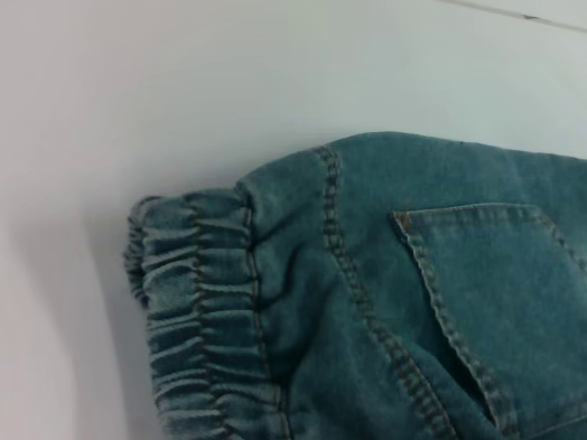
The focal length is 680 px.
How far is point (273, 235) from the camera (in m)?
0.25
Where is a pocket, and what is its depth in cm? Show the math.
Position in the image: (536, 325)
Endpoints: (484, 203), (579, 419)
Size in the image = √((579 − 484)² + (419 − 203)²) = 236 px
Actual size ≈ 11.5 cm
Distance from the camera = focal length × actual size ÷ size in the image = 680 × 11.5 ÷ 236 = 33.1 cm
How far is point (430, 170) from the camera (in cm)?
33.4
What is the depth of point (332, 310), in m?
0.26
